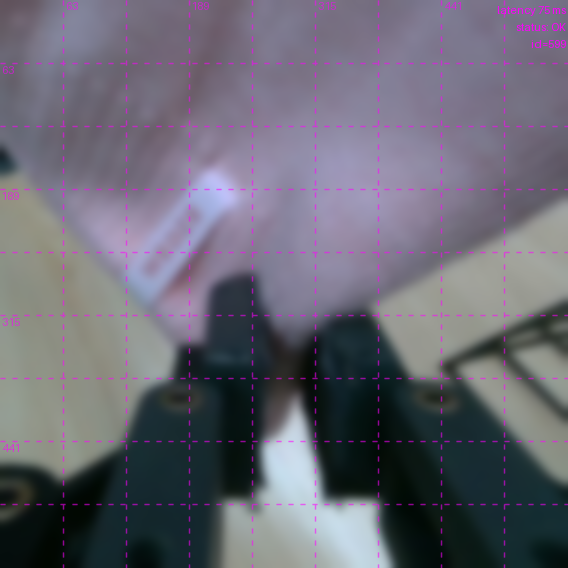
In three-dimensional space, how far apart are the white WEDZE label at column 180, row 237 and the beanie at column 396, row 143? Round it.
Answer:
7 centimetres.
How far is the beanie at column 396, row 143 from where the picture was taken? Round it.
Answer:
9 centimetres.
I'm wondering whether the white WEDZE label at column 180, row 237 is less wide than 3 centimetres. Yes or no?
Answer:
Yes.
